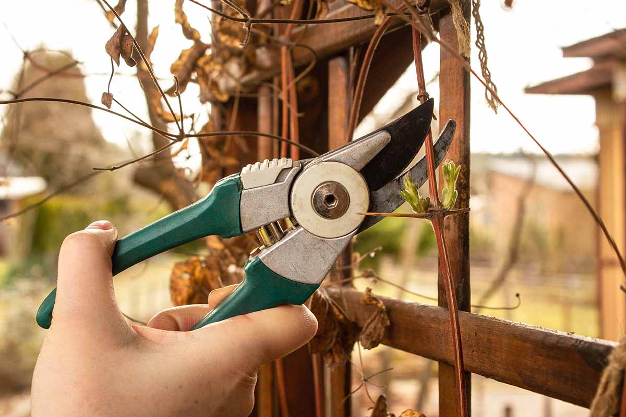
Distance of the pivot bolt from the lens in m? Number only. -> 0.360
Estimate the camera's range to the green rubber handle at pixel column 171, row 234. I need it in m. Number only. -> 0.354
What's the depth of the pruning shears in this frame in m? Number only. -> 0.361
